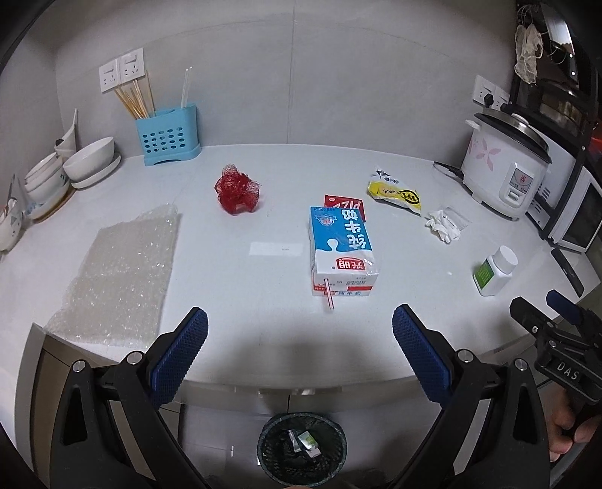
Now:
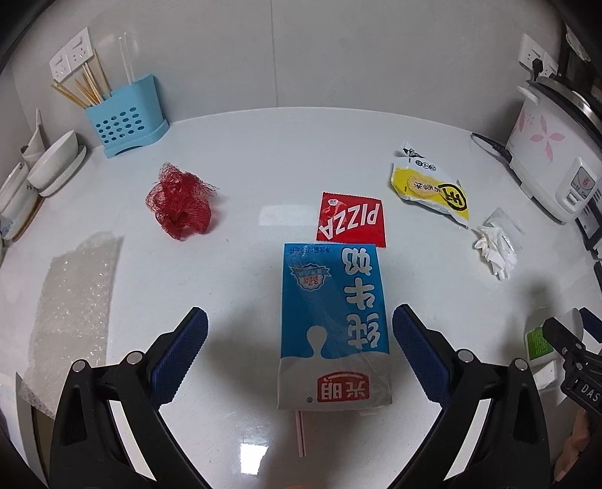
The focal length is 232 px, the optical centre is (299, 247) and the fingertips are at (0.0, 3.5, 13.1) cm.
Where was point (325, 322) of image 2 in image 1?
[336, 237]
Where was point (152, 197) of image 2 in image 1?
[219, 183]
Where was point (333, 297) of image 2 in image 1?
[339, 227]
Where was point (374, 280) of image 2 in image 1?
[359, 222]
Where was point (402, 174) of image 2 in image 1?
[375, 185]
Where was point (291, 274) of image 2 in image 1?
[316, 218]
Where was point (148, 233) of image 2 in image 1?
[205, 211]
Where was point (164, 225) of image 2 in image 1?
[224, 204]
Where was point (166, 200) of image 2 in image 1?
[230, 186]
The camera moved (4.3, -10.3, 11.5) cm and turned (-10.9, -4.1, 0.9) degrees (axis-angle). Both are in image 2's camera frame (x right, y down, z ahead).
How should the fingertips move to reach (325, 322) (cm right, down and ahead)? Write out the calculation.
Same point in image 1: (336, 237)
Lens distortion: small
With the camera's turn undone = (336, 237) rotated by (10.9, 4.1, -0.9) degrees = (354, 191)
Shift in y = 191 - 322 = -131 px
Pixels from centre = 191 - 247 = -56 px
Depth = (focal length * move down - pixels from centre * move ahead) / shift = (232 * (-10.3) - (-56) * 11.5) / (-131) = (-2389.6 - (-644)) / (-131) = -1745.6 / (-131) = 13.3 cm
Right of the camera ≈ 1.6 cm
Down from the camera ≈ 4.5 cm
From the fingertips = (right, down, depth) - fingertips = (1.6, 4.5, 13.3) - (0.0, 3.5, 13.1) = (1.6, 1.0, 0.2) cm
Between the fingers? maybe
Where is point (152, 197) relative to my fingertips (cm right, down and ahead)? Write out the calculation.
Same point in image 1: (219, 183)
Lens distortion: too large to triangulate
Depth by eye ≈ 18.6 cm
Right of the camera ≈ -14.1 cm
Down from the camera ≈ -4.8 cm
From the fingertips = (right, down, depth) - fingertips = (-14.1, -4.8, 18.6) - (0.0, 3.5, 13.1) = (-14.1, -8.3, 5.5) cm
Between the fingers? no
